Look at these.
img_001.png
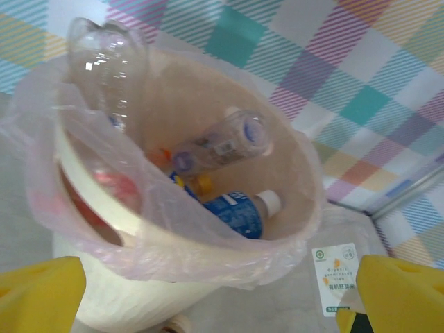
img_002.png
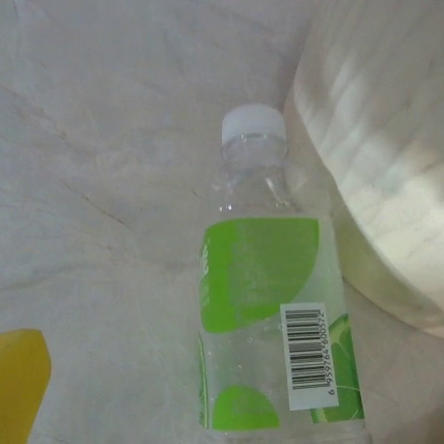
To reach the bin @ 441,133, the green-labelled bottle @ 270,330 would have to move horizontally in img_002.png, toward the right.
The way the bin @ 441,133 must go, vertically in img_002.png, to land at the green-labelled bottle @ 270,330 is down.
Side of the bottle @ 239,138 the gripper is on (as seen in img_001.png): left
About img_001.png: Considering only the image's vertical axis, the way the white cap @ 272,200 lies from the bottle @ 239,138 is down.
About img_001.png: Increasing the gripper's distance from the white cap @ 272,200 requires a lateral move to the left.
